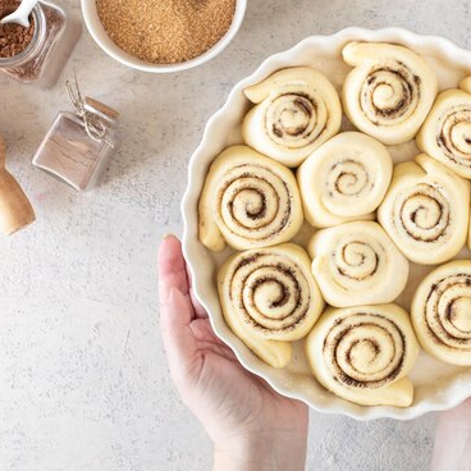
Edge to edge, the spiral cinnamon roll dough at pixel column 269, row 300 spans 6.8 centimetres.
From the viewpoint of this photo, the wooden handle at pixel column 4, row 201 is 95.5 centimetres away.
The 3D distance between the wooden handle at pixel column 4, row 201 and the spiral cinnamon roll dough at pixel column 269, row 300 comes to 25.1 centimetres.
